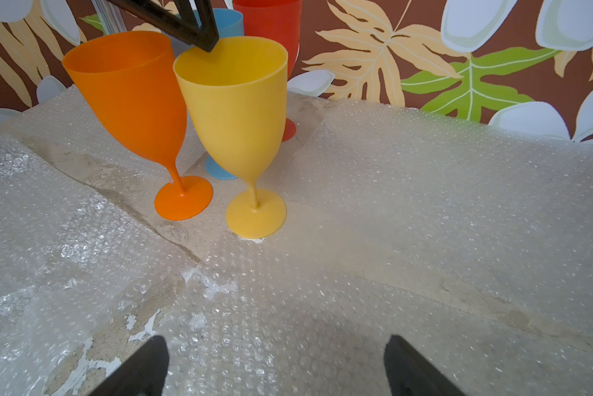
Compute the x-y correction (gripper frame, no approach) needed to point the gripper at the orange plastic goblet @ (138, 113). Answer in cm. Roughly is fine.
To line the gripper up with the orange plastic goblet @ (138, 113) in its own frame, it should move 11 cm left and 6 cm up.
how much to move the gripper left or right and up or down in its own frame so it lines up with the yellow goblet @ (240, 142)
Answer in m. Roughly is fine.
The in-plane displacement from the gripper axis to the yellow goblet @ (240, 142) amounts to 0.03 m left and 0.05 m up.
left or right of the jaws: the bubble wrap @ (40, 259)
left
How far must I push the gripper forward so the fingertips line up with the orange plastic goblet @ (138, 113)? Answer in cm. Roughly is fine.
Looks like 15 cm.
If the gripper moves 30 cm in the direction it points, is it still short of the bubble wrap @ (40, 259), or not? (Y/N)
N
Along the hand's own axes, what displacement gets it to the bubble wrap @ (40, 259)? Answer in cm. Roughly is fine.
Using the gripper's own axes, the move from the fingertips to the bubble wrap @ (40, 259) is 26 cm left, 8 cm down and 16 cm forward.
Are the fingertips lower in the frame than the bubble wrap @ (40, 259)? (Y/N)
Y.
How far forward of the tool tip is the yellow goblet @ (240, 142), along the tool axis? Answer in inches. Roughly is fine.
The yellow goblet @ (240, 142): 5 in.
